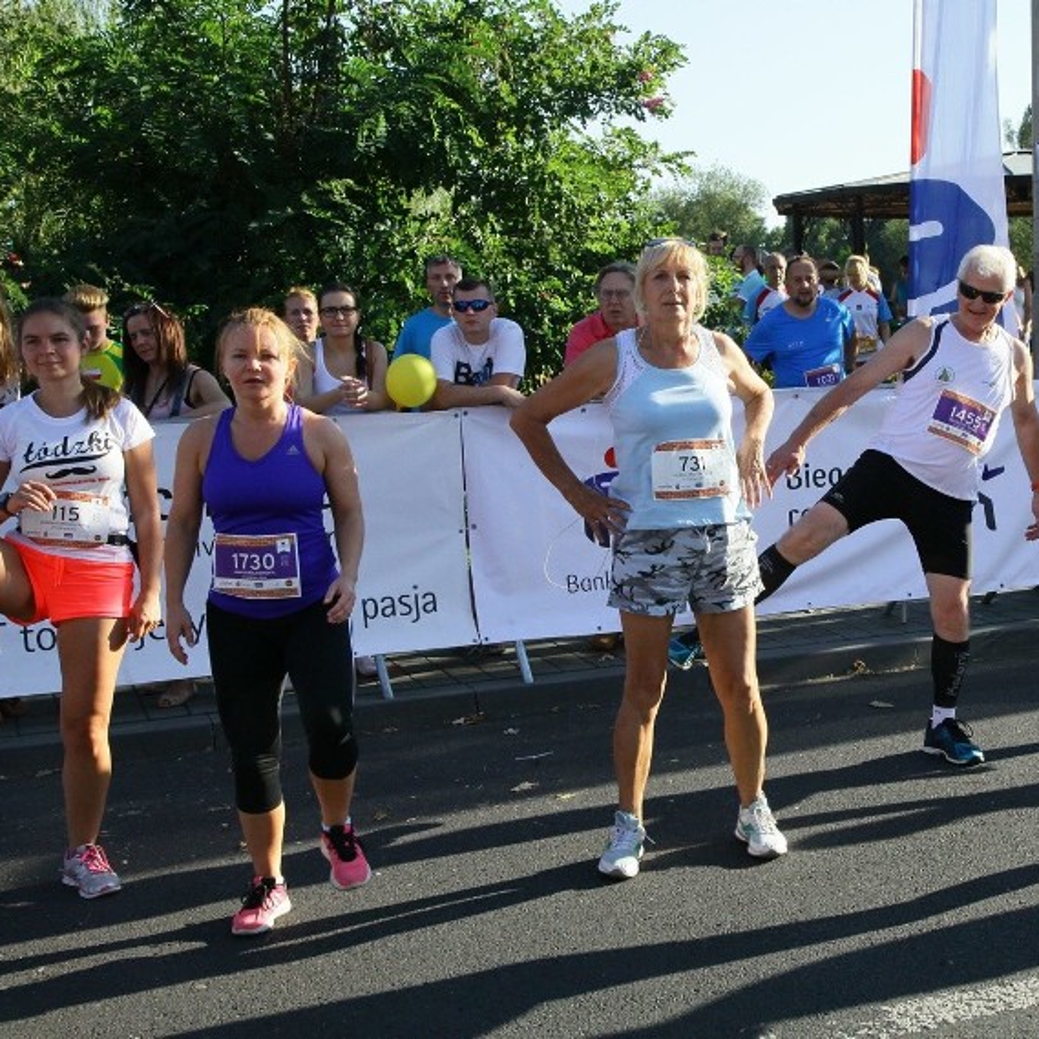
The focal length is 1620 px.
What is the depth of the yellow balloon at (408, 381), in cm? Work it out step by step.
Edge pixels: (410, 353), (410, 409)
Physical size ~ 27.7 cm
Apparent size = 409 - 353 = 56 px
Distance from the camera = focal length * physical size / apparent size = 1620 * 27.7 / 56 = 801.3 cm
